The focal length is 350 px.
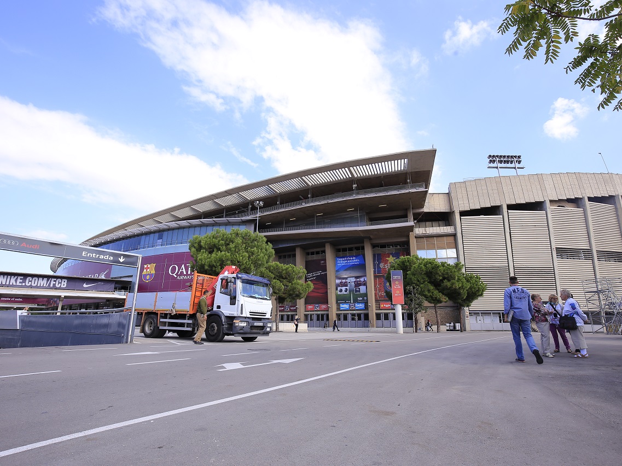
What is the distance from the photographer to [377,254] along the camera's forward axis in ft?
172

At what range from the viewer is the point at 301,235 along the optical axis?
167 feet

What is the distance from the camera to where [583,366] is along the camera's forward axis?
7066 mm

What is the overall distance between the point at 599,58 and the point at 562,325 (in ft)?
22.1

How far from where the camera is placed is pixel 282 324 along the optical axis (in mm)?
38555

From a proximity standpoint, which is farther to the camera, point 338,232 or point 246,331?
point 338,232

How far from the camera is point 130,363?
7.58 metres

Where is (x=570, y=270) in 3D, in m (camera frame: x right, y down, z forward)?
(36.97, 5.38, 50.18)

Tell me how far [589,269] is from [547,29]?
59861mm

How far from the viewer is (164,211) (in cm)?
6170

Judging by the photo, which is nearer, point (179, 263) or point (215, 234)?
point (215, 234)

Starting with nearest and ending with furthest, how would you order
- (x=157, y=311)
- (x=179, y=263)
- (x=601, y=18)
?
(x=601, y=18), (x=157, y=311), (x=179, y=263)

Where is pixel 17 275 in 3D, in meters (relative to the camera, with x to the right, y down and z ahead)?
(-33.41, 4.78, 39.10)

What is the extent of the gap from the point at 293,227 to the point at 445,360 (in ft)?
156

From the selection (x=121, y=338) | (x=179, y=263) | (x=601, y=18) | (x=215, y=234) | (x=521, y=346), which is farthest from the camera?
(x=179, y=263)

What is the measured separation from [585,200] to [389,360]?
200 feet

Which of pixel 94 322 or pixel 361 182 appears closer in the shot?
pixel 94 322

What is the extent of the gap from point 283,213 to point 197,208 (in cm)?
1679

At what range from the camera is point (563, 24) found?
15.0ft

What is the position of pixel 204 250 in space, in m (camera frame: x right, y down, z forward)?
(-9.00, 1.47, 29.19)

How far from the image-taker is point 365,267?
50.5 metres

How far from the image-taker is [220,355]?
9.33 m

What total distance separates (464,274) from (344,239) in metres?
17.2
